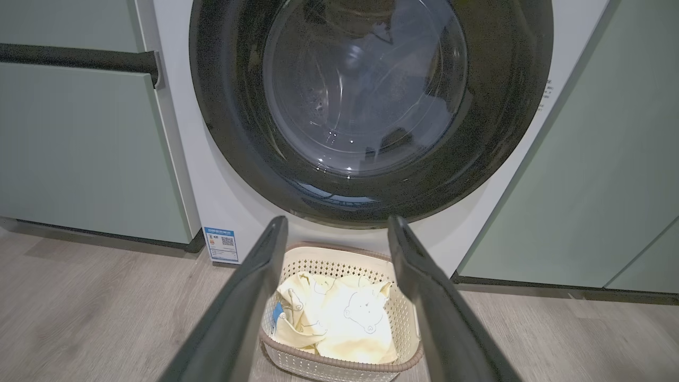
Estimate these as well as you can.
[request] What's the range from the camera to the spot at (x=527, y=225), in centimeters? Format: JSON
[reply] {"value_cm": 52.4}
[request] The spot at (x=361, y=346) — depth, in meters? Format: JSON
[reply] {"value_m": 0.466}
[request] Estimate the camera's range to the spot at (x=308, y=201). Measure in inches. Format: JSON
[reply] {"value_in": 18.9}
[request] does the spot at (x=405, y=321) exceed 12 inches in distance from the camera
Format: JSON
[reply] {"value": true}
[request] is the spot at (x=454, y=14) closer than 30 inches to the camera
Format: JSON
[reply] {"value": true}
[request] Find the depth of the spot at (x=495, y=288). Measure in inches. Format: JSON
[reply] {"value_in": 28.0}
